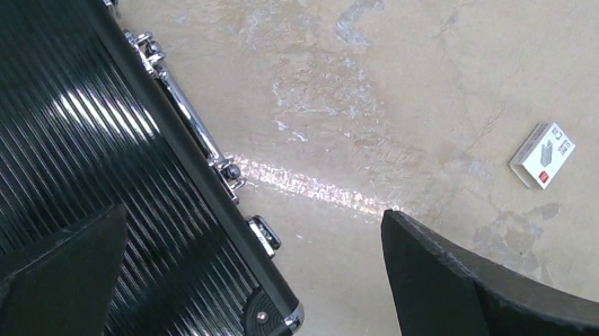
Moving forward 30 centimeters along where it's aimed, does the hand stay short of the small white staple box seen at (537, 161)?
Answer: No
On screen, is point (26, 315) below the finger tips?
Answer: Yes
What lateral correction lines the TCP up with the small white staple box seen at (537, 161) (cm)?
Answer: 22.7 centimeters to the right
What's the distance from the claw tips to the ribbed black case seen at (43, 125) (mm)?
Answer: 154 millimeters
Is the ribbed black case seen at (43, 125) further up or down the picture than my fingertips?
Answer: Up
